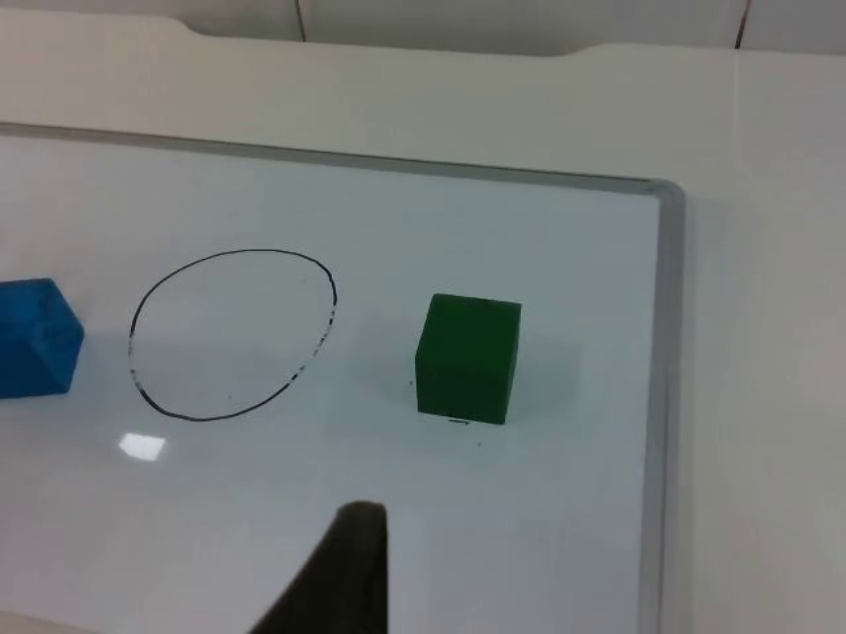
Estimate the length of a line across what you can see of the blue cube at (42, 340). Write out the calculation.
Physical span ≈ 6.7 cm
Opposite edges: (42, 279), (42, 394)
Span in pixels = 394 - 279 = 115 px
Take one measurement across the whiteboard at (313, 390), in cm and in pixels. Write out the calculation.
Physical span ≈ 34.7 cm
Opposite edges: (73, 385), (675, 398)
Span in pixels = sqrt((675 - 73)^2 + (398 - 385)^2) = 602 px
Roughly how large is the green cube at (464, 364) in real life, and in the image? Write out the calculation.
Physical span ≈ 6.6 cm
Opposite edges: (457, 418), (474, 299)
Span in pixels = sqrt((474 - 457)^2 + (418 - 299)^2) = 120 px
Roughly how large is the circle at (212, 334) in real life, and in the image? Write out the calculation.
Physical span ≈ 12.4 cm
Opposite edges: (130, 334), (328, 334)
Span in pixels = 328 - 130 = 198 px
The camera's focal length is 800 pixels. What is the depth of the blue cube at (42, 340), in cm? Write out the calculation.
Depth = focal length * physical span / span in pixels = 800 * 6.7 / 115 = 46.6 cm
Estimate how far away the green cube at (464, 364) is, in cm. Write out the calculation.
Depth = focal length * physical span / span in pixels = 800 * 6.6 / 120 = 44.0 cm
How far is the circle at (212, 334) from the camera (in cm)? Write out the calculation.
Depth = focal length * physical span / span in pixels = 800 * 12.4 / 198 = 50.1 cm
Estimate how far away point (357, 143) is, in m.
0.626
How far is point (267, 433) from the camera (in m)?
0.447
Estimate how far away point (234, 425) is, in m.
0.452
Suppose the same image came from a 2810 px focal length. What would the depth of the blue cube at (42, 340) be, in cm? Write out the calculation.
Depth = focal length * physical span / span in pixels = 2810 * 6.7 / 115 = 163.7 cm
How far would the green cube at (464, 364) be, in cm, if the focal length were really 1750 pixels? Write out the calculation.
Depth = focal length * physical span / span in pixels = 1750 * 6.6 / 120 = 96.2 cm
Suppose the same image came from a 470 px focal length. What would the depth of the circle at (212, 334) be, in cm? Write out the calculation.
Depth = focal length * physical span / span in pixels = 470 * 12.4 / 198 = 29.4 cm
